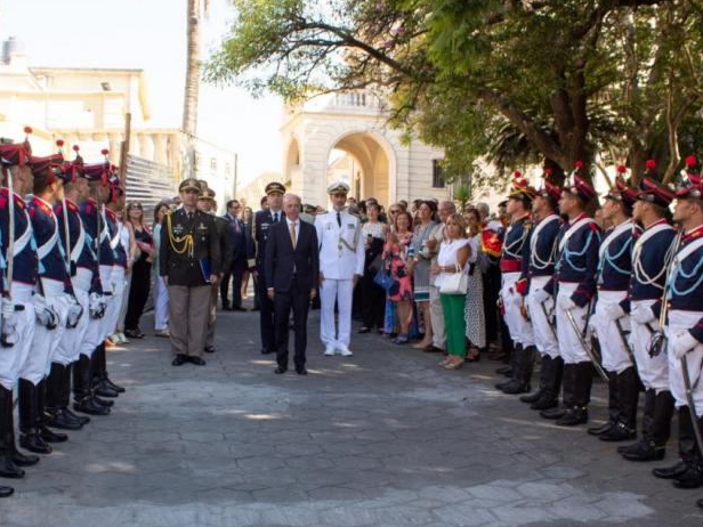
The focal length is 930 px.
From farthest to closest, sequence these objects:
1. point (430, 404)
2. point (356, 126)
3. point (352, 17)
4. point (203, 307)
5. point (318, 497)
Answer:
point (356, 126) → point (352, 17) → point (203, 307) → point (430, 404) → point (318, 497)

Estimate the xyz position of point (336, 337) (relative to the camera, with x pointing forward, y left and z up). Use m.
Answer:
(13.19, 0.22, -1.04)

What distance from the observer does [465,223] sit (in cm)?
1201

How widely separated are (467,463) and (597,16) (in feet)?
23.6

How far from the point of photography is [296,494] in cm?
592

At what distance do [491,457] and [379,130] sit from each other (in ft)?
126

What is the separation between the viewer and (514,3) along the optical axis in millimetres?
11291

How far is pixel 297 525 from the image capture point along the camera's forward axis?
17.4 ft

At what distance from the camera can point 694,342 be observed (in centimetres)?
648

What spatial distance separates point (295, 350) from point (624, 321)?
14.2 ft

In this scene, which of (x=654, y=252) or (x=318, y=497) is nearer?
(x=318, y=497)

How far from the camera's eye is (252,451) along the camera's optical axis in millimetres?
7031

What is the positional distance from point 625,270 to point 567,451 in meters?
1.57

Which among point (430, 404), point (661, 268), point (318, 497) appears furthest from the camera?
point (430, 404)

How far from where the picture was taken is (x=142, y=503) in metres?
5.63

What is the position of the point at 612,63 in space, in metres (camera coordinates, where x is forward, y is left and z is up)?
(15.65, -4.26, 3.28)

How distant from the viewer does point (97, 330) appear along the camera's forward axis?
8.65 m

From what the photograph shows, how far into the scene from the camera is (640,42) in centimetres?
1539

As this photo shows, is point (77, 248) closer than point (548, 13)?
Yes

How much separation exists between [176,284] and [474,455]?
5317mm

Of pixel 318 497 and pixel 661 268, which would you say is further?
pixel 661 268

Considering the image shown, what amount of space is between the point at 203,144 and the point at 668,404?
2438cm

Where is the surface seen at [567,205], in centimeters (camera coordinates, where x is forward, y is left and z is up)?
(867, -197, 52)
